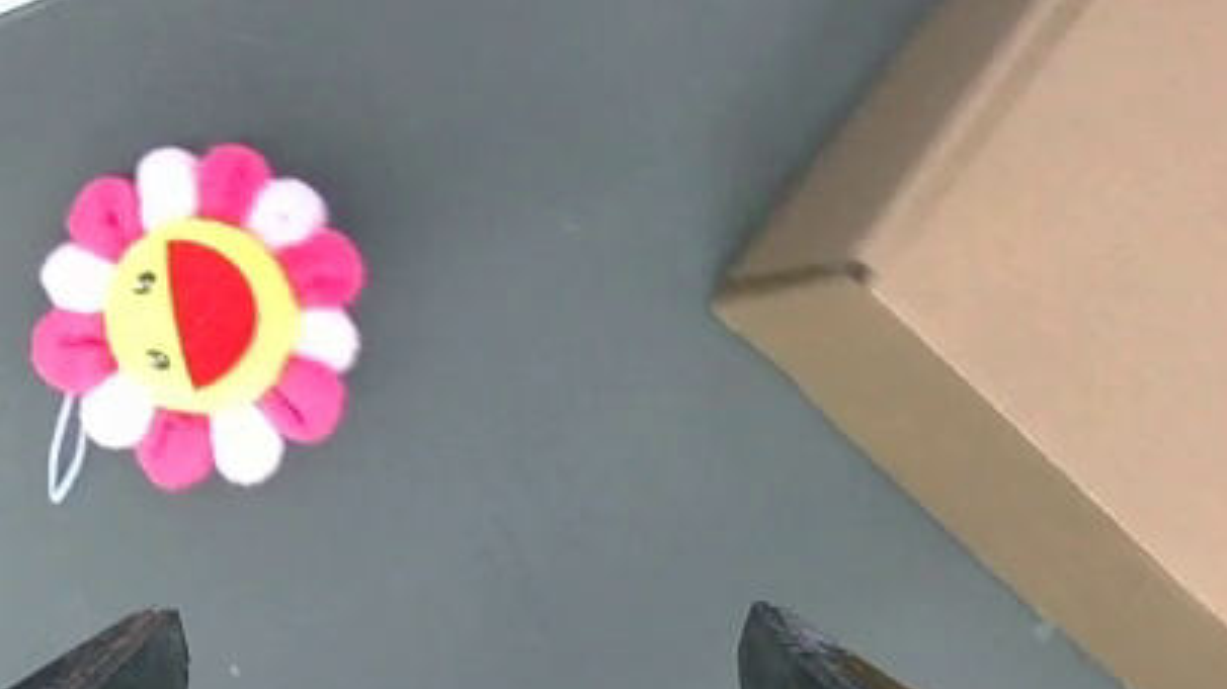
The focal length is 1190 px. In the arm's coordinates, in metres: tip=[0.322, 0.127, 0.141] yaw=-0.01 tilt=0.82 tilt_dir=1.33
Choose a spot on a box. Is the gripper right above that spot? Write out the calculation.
Box: at (1085, 277)
Where the gripper would land: (327, 527)
Offset right in the picture ≈ 0.142 m
Offset up in the picture ≈ 0.053 m
Picture right, in the arm's axes = (cos(yaw), sin(yaw)) = (cos(-0.01), sin(-0.01)) = (1.000, -0.010)
Picture up, in the arm's axes = (-sin(yaw), cos(yaw)) = (0.010, 1.000)
Move = offset right × picture right + offset up × picture up = 0.142 × (1.000, -0.010) + 0.053 × (0.010, 1.000) = (0.143, 0.052) m
Goal = tip + move = (0.322, 0.127) + (0.143, 0.052) = (0.465, 0.179) m
Distance to move = √(0.143² + 0.052²) = 0.152 m
Lined up (within 0.02 m)? 0.152 ≥ 0.02, so no
